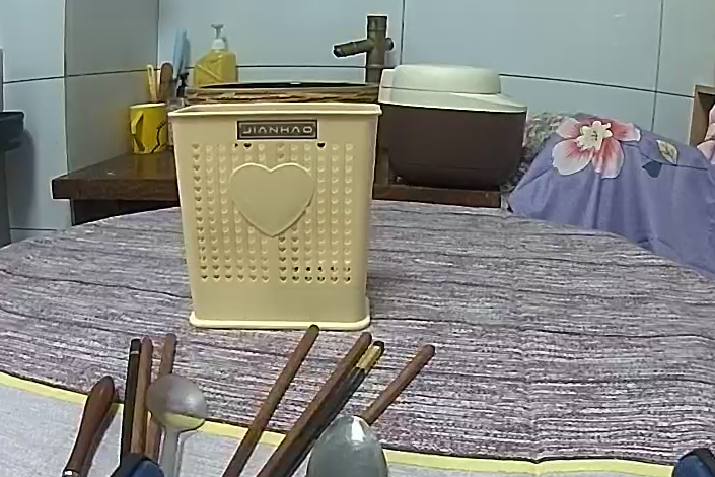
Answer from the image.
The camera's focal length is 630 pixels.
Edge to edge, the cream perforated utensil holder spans 13.2 cm.
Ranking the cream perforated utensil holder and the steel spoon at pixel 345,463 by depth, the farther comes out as the cream perforated utensil holder.
